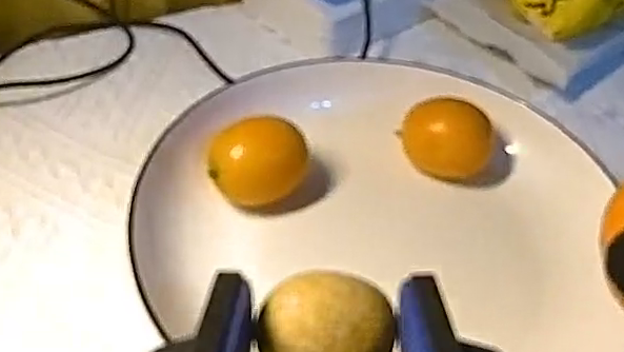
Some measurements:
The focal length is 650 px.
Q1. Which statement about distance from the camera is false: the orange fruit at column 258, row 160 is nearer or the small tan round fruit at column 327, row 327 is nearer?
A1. the orange fruit is nearer

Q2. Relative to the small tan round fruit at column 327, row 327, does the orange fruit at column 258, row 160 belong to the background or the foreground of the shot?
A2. the background

